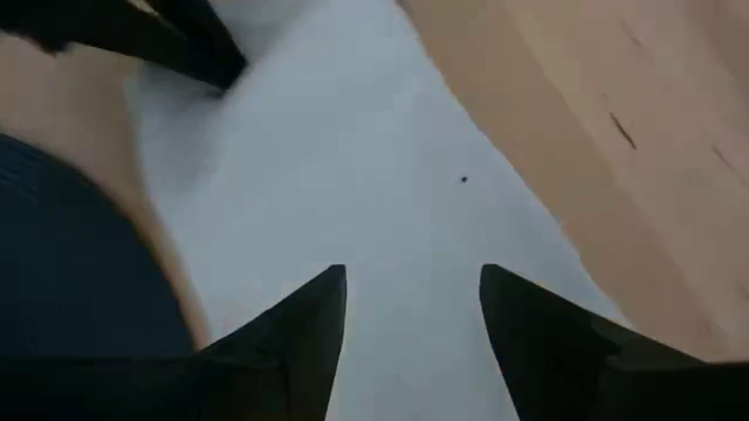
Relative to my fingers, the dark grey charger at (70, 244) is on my left.
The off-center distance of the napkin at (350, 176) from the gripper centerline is 2.2 cm left.
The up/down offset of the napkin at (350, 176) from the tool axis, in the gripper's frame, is 1.1 cm up.
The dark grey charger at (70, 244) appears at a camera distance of 17.5 cm.
